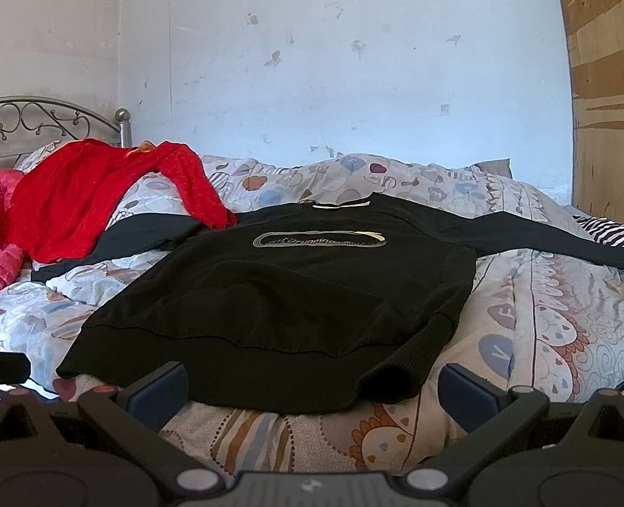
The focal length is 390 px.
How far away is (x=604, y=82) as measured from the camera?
104.0cm

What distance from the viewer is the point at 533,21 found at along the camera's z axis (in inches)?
53.08

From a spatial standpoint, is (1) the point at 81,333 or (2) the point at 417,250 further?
(2) the point at 417,250

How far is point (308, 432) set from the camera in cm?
26.8

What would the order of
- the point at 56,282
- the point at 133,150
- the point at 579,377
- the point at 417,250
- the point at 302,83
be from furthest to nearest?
the point at 302,83 > the point at 133,150 > the point at 56,282 > the point at 417,250 > the point at 579,377

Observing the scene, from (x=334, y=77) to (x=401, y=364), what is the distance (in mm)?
1701

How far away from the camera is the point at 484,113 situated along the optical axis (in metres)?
1.543

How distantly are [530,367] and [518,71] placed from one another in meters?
1.680

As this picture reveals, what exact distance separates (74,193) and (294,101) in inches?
45.89

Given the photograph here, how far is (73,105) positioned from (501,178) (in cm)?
191.4

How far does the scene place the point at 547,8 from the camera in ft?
4.278

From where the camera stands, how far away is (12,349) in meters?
0.422

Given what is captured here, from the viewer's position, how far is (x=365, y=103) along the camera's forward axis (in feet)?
5.524

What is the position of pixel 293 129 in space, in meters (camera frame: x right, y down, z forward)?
(-0.087, -0.594, 1.808)

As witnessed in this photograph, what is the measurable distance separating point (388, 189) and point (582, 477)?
0.859 metres

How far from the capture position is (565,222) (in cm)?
70.5

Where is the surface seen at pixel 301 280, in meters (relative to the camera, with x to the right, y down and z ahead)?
(-0.012, 0.031, 0.446)

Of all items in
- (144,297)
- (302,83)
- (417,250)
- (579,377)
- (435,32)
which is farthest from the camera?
(302,83)

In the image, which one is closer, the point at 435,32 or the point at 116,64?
the point at 435,32

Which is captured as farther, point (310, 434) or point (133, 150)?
point (133, 150)

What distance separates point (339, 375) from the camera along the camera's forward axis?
0.969ft

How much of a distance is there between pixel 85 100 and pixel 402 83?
1631 mm

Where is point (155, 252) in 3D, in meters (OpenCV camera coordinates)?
(-0.287, -0.004, 0.679)
